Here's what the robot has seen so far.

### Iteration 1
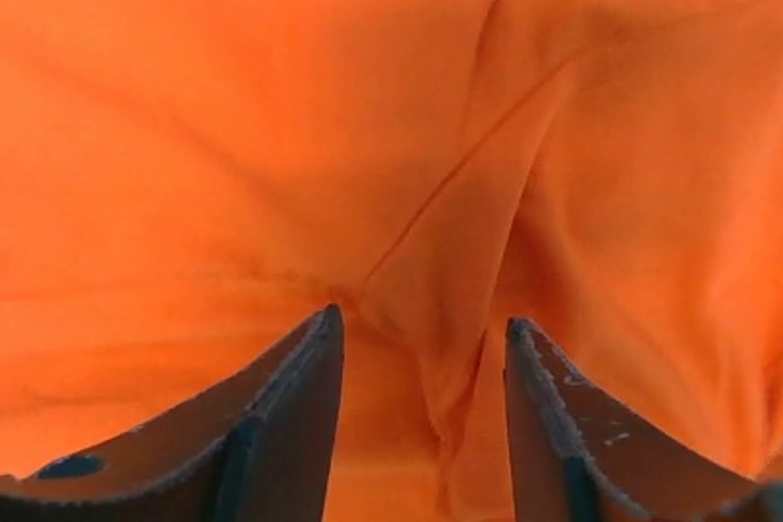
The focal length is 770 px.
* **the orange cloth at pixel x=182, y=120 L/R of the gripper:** left

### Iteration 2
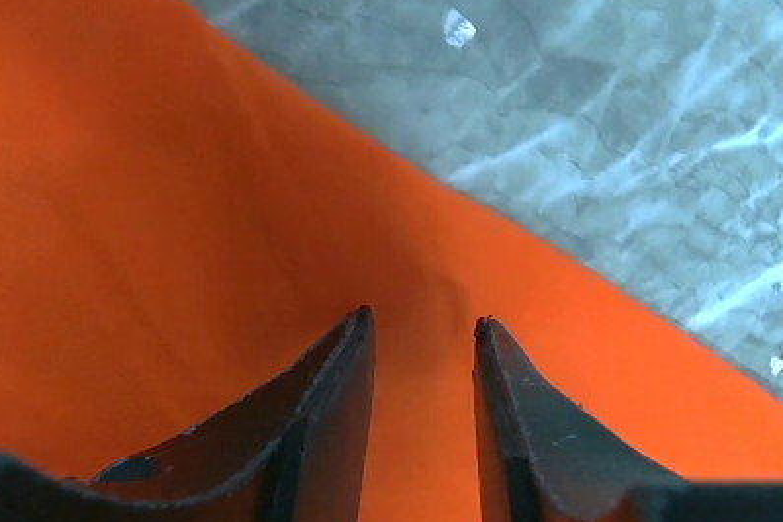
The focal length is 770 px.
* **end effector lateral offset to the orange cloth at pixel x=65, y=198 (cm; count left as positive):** 5.8

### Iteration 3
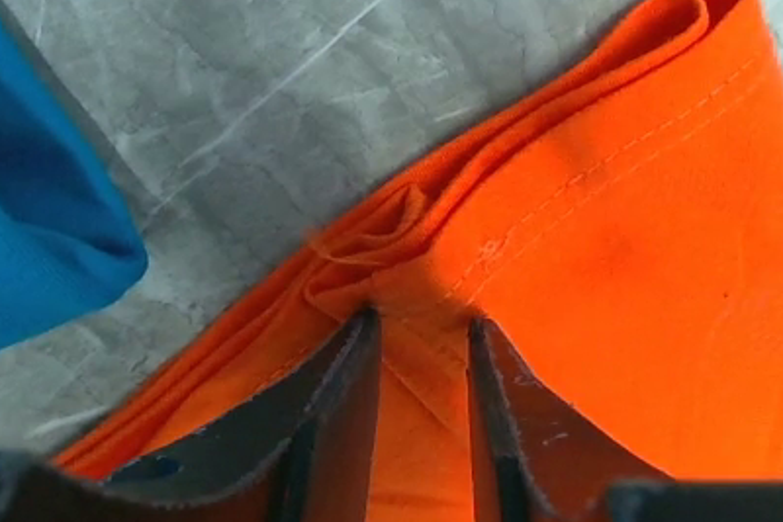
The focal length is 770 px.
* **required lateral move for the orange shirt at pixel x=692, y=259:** right
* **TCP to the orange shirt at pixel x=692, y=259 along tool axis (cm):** 2.8
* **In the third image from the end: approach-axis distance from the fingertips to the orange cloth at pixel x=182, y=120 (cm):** 5.3
